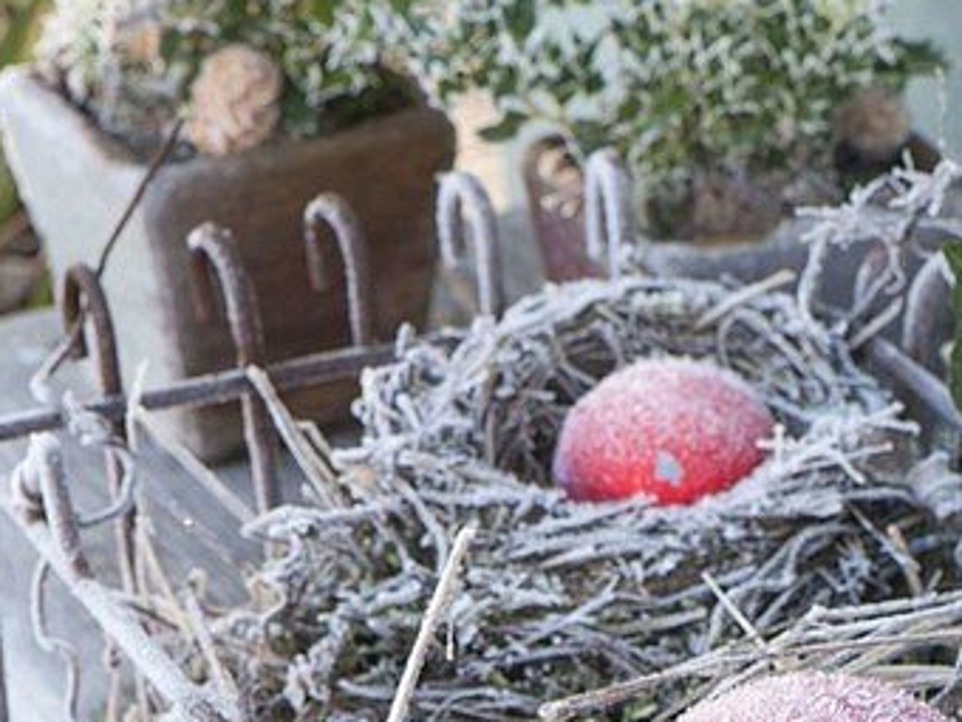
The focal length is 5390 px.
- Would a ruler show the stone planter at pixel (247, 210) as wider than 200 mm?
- no
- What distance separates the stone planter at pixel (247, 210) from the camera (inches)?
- 57.5 in
